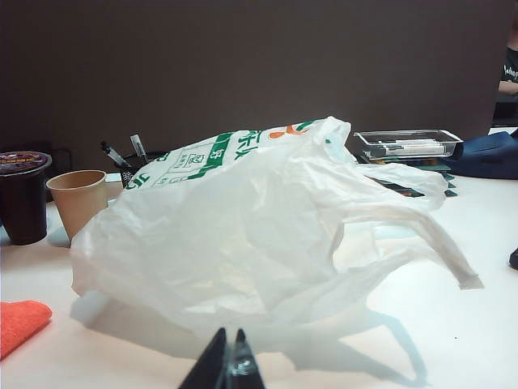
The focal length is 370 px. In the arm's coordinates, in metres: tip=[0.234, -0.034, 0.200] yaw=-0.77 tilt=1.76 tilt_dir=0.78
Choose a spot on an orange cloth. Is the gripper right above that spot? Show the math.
Orange cloth: at (20, 323)
Going straight down, the gripper lands: below the picture
Error right in the picture ≈ -0.231 m
Error up in the picture ≈ 0.208 m
Picture right, in the arm's axes = (cos(yaw), sin(yaw)) = (cos(-0.77), sin(-0.77)) = (0.718, -0.696)
Picture up, in the arm's axes = (-sin(yaw), cos(yaw)) = (0.696, 0.718)
Move = error right × picture right + error up × picture up = -0.231 × (0.718, -0.696) + 0.208 × (0.696, 0.718) = (-0.021, 0.310) m
Target = tip + move = (0.234, -0.034) + (-0.021, 0.310) = (0.213, 0.276) m
Length of the move = √((-0.021)² + 0.310²) = 0.311 m
Lined up (within 0.02 m)? 0.311 ≥ 0.02, so no
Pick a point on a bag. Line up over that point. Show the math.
Bag: at (259, 235)
Going straight down, the gripper lands: below the picture
Error right in the picture ≈ -0.002 m
Error up in the picture ≈ 0.207 m
Picture right, in the arm's axes = (cos(yaw), sin(yaw)) = (cos(-0.77), sin(-0.77)) = (0.718, -0.696)
Picture up, in the arm's axes = (-sin(yaw), cos(yaw)) = (0.696, 0.718)
Move = error right × picture right + error up × picture up = -0.002 × (0.718, -0.696) + 0.207 × (0.696, 0.718) = (0.143, 0.150) m
Target = tip + move = (0.234, -0.034) + (0.143, 0.150) = (0.377, 0.116) m
Length of the move = √(0.143² + 0.150²) = 0.207 m
Lined up before the move (within 0.02 m)? 0.207 ≥ 0.02, so no
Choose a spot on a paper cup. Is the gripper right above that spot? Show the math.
Paper cup: at (78, 203)
Going straight down, the gripper lands: below the picture
Error right in the picture ≈ -0.241 m
Error up in the picture ≈ 0.368 m
Picture right, in the arm's axes = (cos(yaw), sin(yaw)) = (cos(-0.77), sin(-0.77)) = (0.718, -0.696)
Picture up, in the arm's axes = (-sin(yaw), cos(yaw)) = (0.696, 0.718)
Move = error right × picture right + error up × picture up = -0.241 × (0.718, -0.696) + 0.368 × (0.696, 0.718) = (0.083, 0.432) m
Target = tip + move = (0.234, -0.034) + (0.083, 0.432) = (0.317, 0.398) m
Length of the move = √(0.083² + 0.432²) = 0.440 m
Lined up (within 0.02 m)? 0.440 ≥ 0.02, so no
